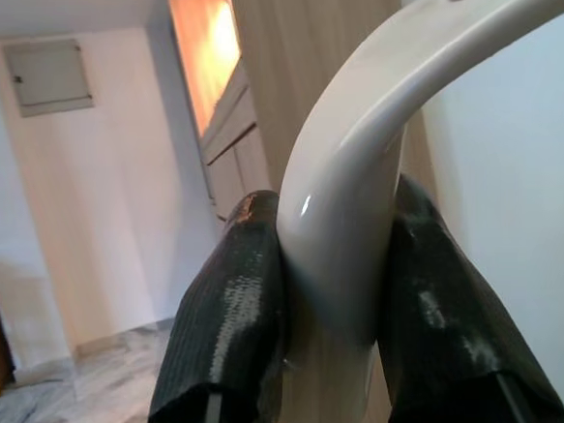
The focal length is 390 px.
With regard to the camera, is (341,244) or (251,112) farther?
(251,112)

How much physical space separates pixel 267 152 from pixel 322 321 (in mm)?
827

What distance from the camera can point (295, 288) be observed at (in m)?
0.070

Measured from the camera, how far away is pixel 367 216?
0.062m

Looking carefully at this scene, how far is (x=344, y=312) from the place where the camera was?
0.074 m

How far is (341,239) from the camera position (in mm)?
66

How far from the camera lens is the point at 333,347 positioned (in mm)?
76

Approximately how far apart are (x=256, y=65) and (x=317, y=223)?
88.8cm

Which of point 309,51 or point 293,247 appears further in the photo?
point 309,51

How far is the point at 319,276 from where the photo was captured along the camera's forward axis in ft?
0.227

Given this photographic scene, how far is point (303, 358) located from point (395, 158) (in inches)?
1.66

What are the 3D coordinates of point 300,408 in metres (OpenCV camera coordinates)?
(0.004, 0.044, 0.087)

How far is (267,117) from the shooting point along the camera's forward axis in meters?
0.884

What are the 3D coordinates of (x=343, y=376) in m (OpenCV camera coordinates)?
(0.013, 0.034, 0.080)

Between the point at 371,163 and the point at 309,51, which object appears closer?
the point at 371,163

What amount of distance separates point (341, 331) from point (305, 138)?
0.121 feet

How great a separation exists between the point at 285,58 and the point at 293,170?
35.40 inches

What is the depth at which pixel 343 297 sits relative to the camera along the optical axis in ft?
0.237

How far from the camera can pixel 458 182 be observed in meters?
0.888

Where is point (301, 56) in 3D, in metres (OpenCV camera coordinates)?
(0.045, -0.361, 0.902)
